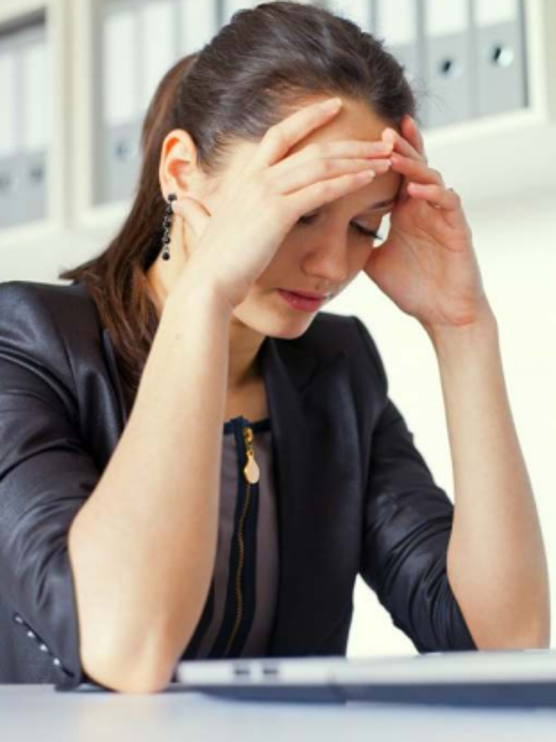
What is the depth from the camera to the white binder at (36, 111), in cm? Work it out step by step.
Edges: (34, 32), (36, 220)
Actual span across the line of sight ≈ 35.5 cm
Span in pixels = √((36 − 34)² + (220 − 32)²) = 188 px
Focal length ≈ 1290 px
Depth = focal length × actual span ÷ span in pixels = 1290 × 35.5 ÷ 188 = 243.6 cm
